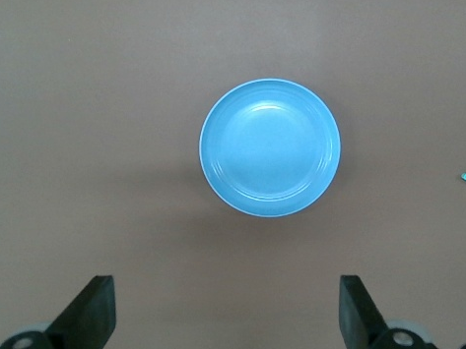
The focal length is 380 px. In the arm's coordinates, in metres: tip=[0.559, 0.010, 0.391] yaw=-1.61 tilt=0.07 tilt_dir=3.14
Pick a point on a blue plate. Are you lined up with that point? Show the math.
Blue plate: at (270, 145)
Where the gripper would land: (244, 140)
Offset right in the image ≈ 0.036 m
Offset up in the image ≈ -0.009 m
Image right, in the arm's axes = (cos(yaw), sin(yaw)) = (cos(-1.61), sin(-1.61)) = (-0.039, -0.999)
Image up, in the arm's axes = (-sin(yaw), cos(yaw)) = (0.999, -0.039)
Move = offset right × image right + offset up × image up = 0.036 × (-0.039, -0.999) + (-0.009) × (0.999, -0.039) = (-0.010, -0.036) m
New position = tip + move = (0.559, 0.010) + (-0.010, -0.036) = (0.549, -0.026) m
Distance to move = √((-0.010)² + (-0.036)²) = 0.037 m
Lined up (within 0.02 m)? 0.037 ≥ 0.02, so no
